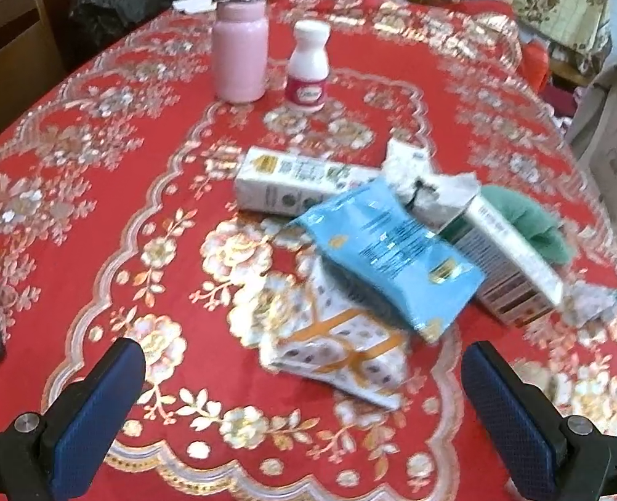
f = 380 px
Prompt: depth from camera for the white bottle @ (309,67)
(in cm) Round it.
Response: 40 cm.

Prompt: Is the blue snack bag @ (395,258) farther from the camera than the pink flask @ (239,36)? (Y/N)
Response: N.

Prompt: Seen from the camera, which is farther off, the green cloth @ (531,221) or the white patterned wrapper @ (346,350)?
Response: That's the green cloth.

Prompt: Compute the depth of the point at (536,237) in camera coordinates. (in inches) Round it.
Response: The depth is 11 in.

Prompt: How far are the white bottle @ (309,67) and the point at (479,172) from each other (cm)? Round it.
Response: They're about 23 cm apart.

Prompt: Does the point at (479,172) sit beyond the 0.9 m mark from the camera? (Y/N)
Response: N.

